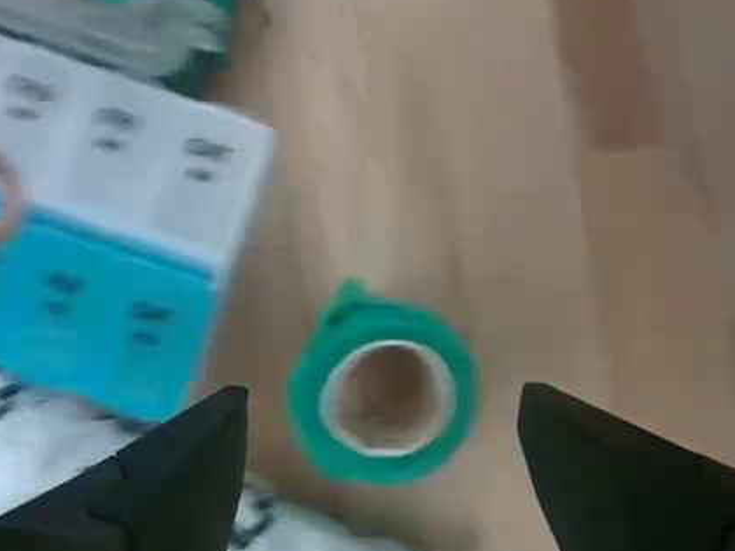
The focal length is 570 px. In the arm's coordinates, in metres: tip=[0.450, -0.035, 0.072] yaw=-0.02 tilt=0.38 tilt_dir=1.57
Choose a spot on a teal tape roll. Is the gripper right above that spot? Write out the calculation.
Teal tape roll: at (380, 396)
Where the gripper would land: (363, 367)
Gap right in the image ≈ 0.006 m
Gap up in the image ≈ -0.010 m
Image right, in the arm's axes = (cos(yaw), sin(yaw)) = (cos(-0.02), sin(-0.02)) = (1.000, -0.020)
Image up, in the arm's axes = (-sin(yaw), cos(yaw)) = (0.020, 1.000)
Move = gap right * image right + gap up * image up = 0.006 * (1.000, -0.020) + (-0.010) * (0.020, 1.000) = (0.006, -0.010) m
Goal = tip + move = (0.450, -0.035) + (0.006, -0.010) = (0.456, -0.045) m
Length of the move = sqrt(0.006^2 + (-0.010)^2) = 0.012 m
Lined up (within 0.02 m)? 0.012 < 0.02, so yes
